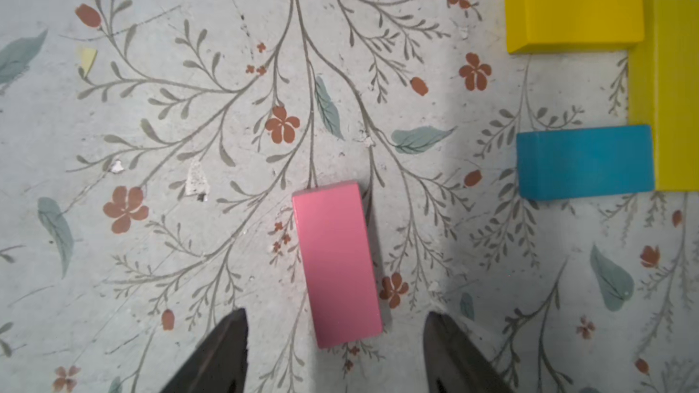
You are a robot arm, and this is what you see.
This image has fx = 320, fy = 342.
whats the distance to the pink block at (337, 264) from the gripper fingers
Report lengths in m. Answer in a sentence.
The pink block at (337, 264) lies roughly 0.038 metres from the fingertips.
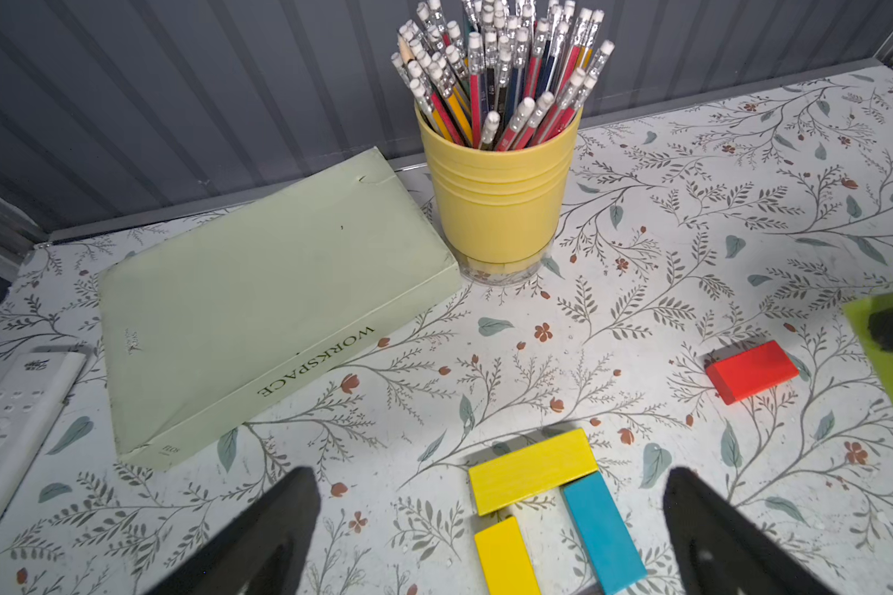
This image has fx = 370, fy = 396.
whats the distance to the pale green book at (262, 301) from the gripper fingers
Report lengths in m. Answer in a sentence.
The pale green book at (262, 301) lies roughly 0.286 metres from the fingertips.
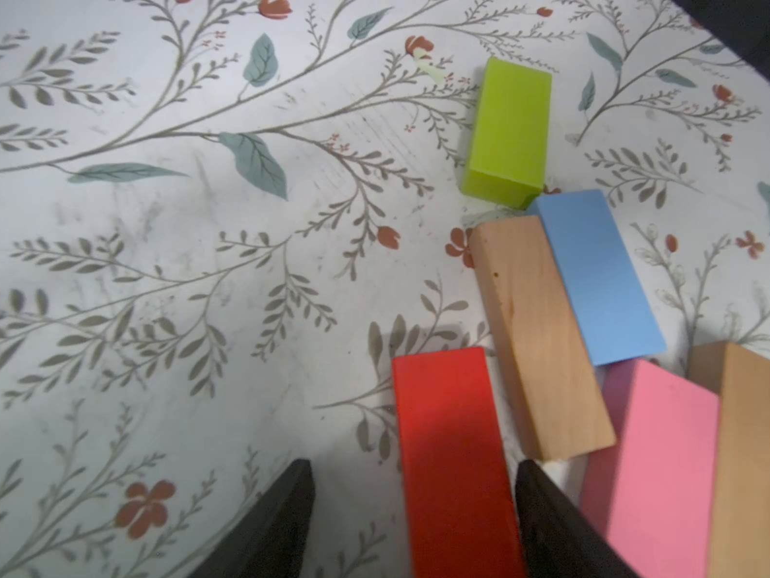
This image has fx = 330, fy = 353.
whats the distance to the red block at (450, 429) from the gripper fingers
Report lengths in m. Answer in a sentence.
The red block at (450, 429) lies roughly 0.017 metres from the fingertips.
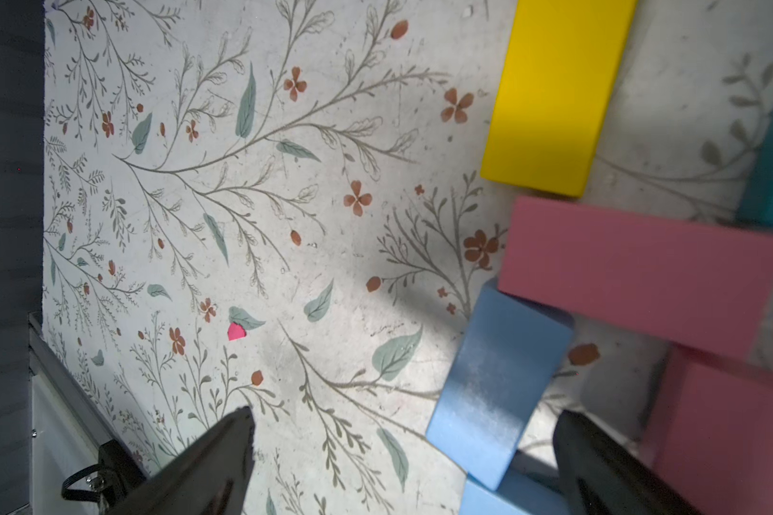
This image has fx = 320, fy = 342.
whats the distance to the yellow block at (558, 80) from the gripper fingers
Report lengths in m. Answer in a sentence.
The yellow block at (558, 80) lies roughly 0.102 metres from the fingertips.
